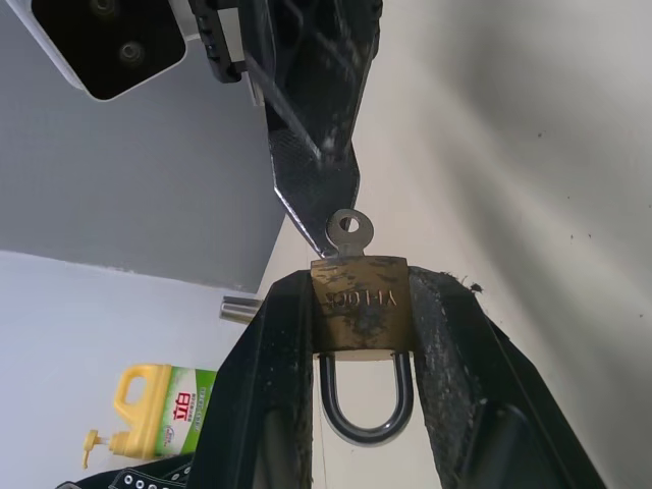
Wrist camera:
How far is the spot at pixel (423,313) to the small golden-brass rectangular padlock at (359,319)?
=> Around 1.4 cm, point to point.
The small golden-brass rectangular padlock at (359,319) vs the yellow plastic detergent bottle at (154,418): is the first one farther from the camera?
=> no
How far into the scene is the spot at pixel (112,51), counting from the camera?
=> Roughly 13.8 cm.
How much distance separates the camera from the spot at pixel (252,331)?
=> Depth: 7.3 cm.
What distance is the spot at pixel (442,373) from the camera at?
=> Estimated at 7.0 cm.
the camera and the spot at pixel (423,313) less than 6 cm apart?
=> no
